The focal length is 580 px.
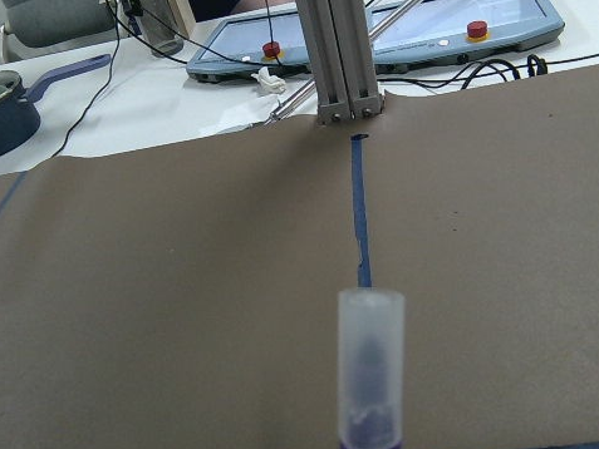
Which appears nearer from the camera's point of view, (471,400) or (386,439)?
(386,439)

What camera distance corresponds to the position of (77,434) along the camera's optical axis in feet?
1.303

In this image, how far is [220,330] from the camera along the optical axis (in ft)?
1.429

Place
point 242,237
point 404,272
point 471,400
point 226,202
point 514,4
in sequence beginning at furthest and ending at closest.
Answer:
point 514,4
point 226,202
point 242,237
point 404,272
point 471,400

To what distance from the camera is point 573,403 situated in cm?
32.8

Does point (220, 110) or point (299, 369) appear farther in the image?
point (220, 110)

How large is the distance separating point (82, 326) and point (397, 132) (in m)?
0.339

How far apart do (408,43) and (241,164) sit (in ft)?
1.400

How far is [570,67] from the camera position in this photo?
782 mm

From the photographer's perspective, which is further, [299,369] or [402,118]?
[402,118]

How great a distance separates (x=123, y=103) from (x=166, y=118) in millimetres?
136

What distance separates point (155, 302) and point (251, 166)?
0.183 meters

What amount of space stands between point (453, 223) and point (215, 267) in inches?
7.84

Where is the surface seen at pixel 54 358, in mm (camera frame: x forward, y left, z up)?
(456, 187, -102)

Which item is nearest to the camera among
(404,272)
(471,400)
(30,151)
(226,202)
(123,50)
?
(471,400)

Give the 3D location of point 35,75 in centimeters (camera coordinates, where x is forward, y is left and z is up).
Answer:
(123.1, 55.7, 31.5)

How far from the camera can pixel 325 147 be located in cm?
58.6

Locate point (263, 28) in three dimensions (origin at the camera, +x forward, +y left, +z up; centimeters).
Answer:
(108.4, 6.9, 37.1)

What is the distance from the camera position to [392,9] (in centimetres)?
100.8

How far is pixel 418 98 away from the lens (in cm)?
61.3

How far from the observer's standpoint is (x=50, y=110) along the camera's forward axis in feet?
3.553

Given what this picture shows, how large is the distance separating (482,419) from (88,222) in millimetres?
419

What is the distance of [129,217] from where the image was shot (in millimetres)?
575
